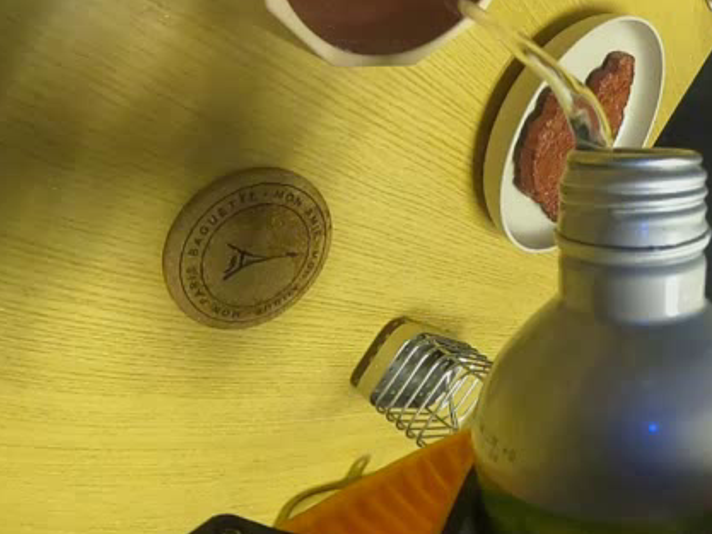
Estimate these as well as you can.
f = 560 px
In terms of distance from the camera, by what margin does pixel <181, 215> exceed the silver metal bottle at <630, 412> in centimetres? 16.5
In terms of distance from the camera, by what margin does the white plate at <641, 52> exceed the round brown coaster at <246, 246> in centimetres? 9.4
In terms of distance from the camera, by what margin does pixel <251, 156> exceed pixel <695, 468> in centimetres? 17.7
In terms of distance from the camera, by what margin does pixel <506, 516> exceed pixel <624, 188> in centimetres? 2.3
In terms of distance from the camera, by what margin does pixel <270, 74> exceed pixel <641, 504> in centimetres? 15.3
